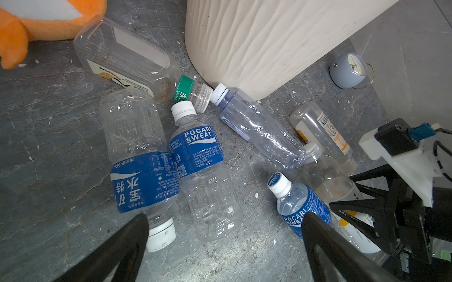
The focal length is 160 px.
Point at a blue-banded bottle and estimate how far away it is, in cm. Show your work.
Pixel: (142, 175)
Edge pixels: (124, 89), (160, 248)
Size in the image = √((160 - 124)² + (248 - 89)²) = 163 px
Real size ≈ 16.2 cm
Distance = focal length × real size / size in the image = 160 × 16.2 / 163 = 15.9 cm
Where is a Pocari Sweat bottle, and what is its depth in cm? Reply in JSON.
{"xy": [198, 166], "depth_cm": 17.8}
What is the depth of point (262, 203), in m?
0.264
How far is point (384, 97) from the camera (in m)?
0.566
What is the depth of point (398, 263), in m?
0.332
